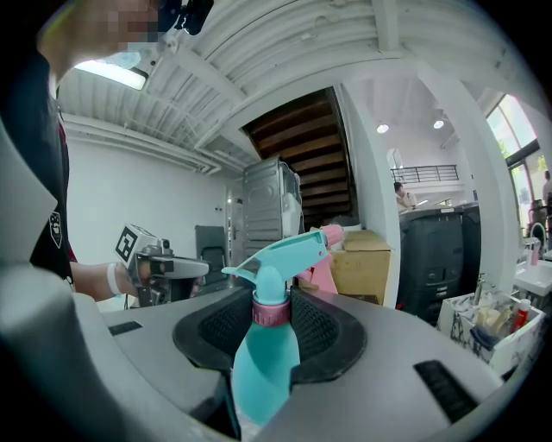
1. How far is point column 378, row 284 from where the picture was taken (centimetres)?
55.6
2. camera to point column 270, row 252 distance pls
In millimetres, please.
98
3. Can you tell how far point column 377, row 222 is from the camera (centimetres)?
95.1
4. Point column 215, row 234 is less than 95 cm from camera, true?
no
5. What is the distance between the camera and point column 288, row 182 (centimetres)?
134.1
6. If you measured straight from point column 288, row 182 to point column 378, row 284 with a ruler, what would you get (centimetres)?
116.1
